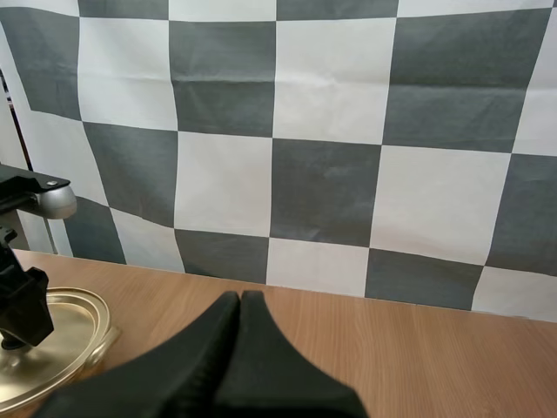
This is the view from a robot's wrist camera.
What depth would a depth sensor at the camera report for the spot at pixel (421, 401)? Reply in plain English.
Seen from the camera, the spot at pixel (421, 401) lies at a depth of 36.9 cm.
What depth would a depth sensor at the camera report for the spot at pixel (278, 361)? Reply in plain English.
Seen from the camera, the spot at pixel (278, 361) lies at a depth of 6.8 cm.
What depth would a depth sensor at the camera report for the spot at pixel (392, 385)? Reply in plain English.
Seen from the camera, the spot at pixel (392, 385) lies at a depth of 38.6 cm.
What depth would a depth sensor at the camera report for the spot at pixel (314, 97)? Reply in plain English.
Seen from the camera, the spot at pixel (314, 97) lies at a depth of 46.9 cm.
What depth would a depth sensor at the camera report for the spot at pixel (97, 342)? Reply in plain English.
Seen from the camera, the spot at pixel (97, 342) lies at a depth of 34.1 cm.
